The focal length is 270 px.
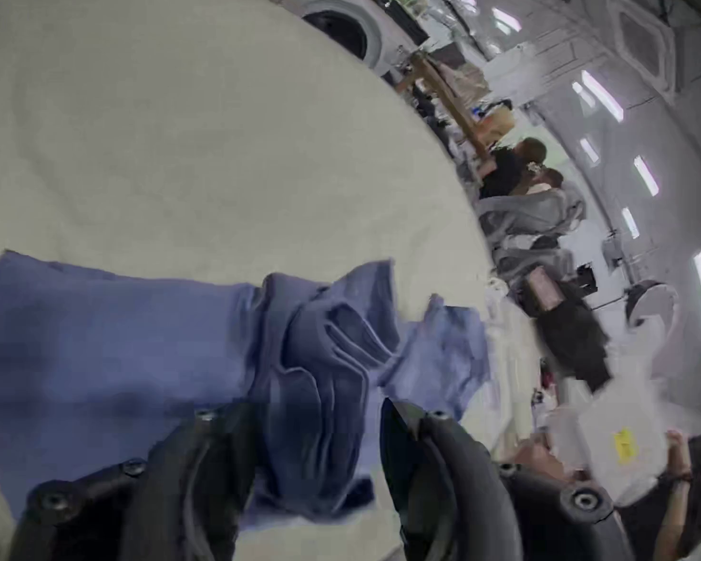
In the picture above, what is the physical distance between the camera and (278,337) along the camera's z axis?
15.2cm

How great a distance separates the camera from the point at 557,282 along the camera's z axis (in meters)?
0.200

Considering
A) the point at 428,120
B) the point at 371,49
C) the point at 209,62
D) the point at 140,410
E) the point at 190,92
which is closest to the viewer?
the point at 140,410

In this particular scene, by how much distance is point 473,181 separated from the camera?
131.1 centimetres

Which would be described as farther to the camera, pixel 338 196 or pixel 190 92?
pixel 338 196

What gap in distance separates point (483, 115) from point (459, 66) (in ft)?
1.249

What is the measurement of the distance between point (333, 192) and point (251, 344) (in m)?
0.189

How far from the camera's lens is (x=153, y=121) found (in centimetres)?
13.9

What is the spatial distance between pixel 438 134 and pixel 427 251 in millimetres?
4195

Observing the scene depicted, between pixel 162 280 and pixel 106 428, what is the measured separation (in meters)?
0.084

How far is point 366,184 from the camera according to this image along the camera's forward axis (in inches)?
13.39

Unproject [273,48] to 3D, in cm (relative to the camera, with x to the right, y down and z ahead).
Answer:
(-10.6, -36.2, 30.9)

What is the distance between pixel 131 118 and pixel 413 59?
134.4cm

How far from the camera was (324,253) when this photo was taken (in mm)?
234

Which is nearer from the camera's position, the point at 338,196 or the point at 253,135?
the point at 253,135

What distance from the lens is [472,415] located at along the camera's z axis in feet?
1.274

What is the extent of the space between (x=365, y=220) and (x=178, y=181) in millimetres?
206

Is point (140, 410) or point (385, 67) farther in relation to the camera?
point (385, 67)

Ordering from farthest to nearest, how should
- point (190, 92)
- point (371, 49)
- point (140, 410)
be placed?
point (371, 49) > point (190, 92) > point (140, 410)

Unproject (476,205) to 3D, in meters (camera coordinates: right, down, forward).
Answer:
(0.703, -0.408, 1.374)

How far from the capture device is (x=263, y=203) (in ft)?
0.649

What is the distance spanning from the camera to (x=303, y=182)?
0.800 feet

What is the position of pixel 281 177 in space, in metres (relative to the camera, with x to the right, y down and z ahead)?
(-0.059, -0.091, 0.222)
